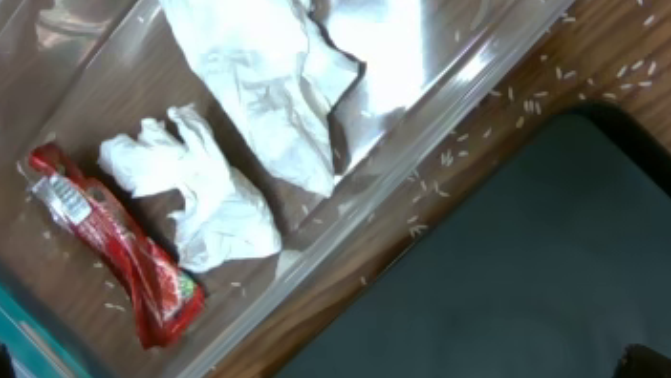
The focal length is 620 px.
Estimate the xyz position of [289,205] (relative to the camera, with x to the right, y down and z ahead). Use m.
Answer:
(-0.027, 0.009, 0.359)

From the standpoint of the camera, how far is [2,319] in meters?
0.315

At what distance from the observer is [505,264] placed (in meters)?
0.344

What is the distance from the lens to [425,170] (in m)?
0.347

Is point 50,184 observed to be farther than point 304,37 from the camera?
Yes

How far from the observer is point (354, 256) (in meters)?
0.364

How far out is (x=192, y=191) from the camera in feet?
1.120

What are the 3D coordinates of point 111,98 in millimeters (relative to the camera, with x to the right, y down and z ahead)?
(-136, -55, 368)

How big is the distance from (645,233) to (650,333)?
0.054 m

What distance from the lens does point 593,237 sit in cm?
33.3

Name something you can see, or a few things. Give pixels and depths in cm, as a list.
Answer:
- black tray (543, 325): 34.7 cm
- red wrapper (117, 239): 36.3 cm
- napkins (259, 58): 32.3 cm

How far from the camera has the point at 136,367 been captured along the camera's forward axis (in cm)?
40.5

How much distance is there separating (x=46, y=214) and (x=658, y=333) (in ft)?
1.202

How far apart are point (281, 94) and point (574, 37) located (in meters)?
0.153

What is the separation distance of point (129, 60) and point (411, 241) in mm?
197

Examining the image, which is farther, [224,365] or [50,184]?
[224,365]

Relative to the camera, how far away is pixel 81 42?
347mm

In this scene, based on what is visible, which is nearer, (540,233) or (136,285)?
(540,233)
